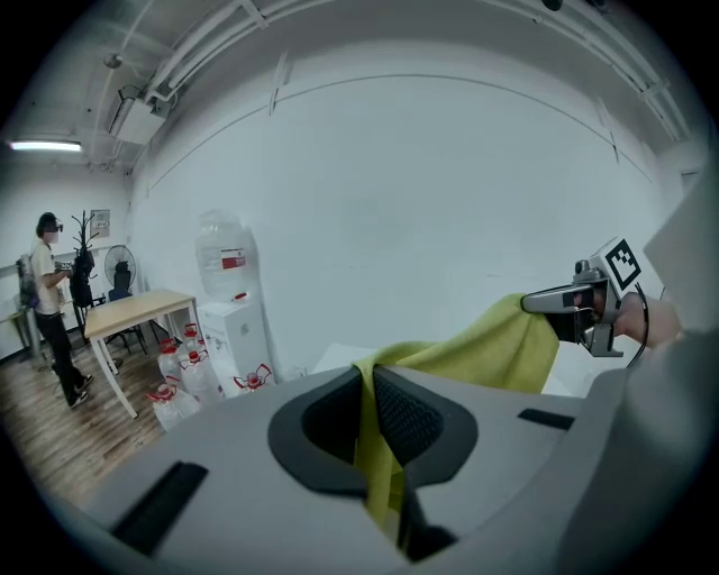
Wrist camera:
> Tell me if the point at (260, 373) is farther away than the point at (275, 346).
no
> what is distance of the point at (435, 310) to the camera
76.6 cm
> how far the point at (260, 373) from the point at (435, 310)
97.3 cm
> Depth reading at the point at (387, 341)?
85.1 cm
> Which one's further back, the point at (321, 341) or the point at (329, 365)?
the point at (321, 341)
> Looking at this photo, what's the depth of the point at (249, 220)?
88.8 cm
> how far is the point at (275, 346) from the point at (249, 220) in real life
82.2 cm
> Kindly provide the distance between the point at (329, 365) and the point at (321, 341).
39.9 cm
